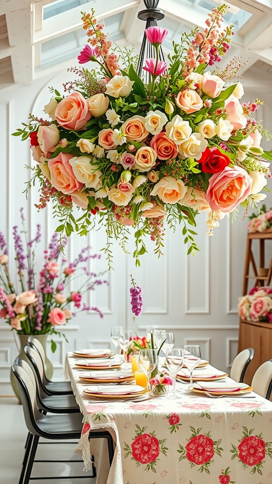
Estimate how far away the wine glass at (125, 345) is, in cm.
350.8
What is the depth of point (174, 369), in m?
2.498
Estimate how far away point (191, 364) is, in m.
2.600
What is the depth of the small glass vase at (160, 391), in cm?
260.4
